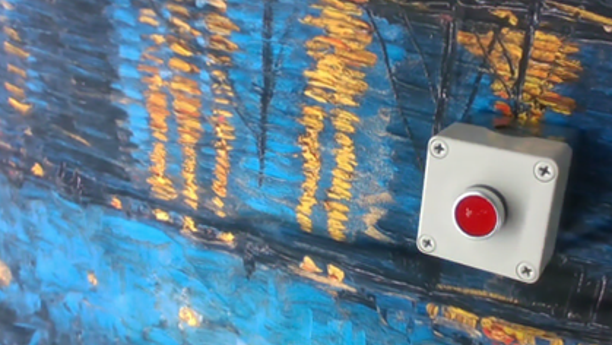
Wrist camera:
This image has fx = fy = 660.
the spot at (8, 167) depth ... 72.1 centimetres
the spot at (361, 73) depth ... 47.7 centimetres
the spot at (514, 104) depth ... 42.5 centimetres
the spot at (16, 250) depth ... 75.3 centimetres
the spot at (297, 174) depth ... 53.2 centimetres
